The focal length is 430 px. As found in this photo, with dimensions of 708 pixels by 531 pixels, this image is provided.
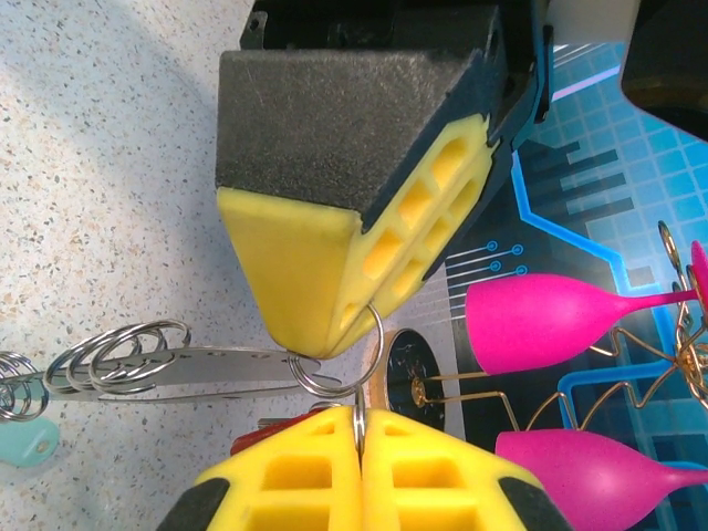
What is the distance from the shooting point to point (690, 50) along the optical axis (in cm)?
7.6

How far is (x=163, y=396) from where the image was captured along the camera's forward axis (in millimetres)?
277

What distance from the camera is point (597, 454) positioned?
313 millimetres

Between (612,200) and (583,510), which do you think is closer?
(583,510)

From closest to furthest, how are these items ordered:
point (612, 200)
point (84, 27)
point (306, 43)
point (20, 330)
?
point (306, 43), point (20, 330), point (84, 27), point (612, 200)

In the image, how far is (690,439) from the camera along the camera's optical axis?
50.7cm

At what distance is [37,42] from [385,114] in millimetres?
300

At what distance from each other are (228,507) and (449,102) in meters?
0.071

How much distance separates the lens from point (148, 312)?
28.2 cm

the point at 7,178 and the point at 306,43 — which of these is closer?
the point at 306,43

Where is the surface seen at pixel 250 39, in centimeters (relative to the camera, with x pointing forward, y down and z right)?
(10.3, -5.6, -2.5)

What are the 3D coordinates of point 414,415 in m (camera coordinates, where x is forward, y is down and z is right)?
(0.495, 0.166, 0.067)

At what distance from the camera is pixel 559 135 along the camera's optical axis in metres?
0.723

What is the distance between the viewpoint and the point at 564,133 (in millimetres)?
718

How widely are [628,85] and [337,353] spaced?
0.284 feet

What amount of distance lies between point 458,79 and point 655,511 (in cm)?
63.2

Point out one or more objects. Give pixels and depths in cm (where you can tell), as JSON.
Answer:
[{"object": "keyring", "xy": [122, 354]}, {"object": "pale green tag", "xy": [24, 443], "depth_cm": 21.1}]

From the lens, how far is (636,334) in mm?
571
